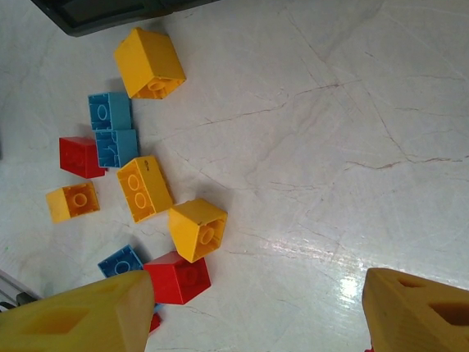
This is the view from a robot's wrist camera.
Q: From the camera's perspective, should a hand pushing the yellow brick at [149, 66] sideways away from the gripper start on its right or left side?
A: Right.
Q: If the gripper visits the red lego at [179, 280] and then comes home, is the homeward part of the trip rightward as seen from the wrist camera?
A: Yes.
